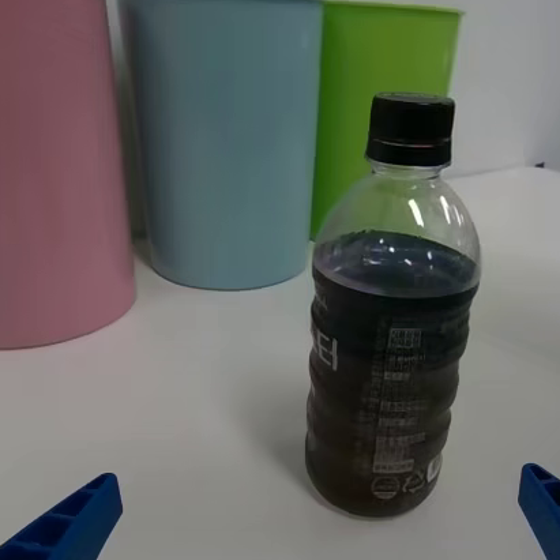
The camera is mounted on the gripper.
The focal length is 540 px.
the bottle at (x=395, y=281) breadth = 6.3 cm
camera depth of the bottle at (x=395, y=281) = 19.6 cm
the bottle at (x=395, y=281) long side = 18.2 cm
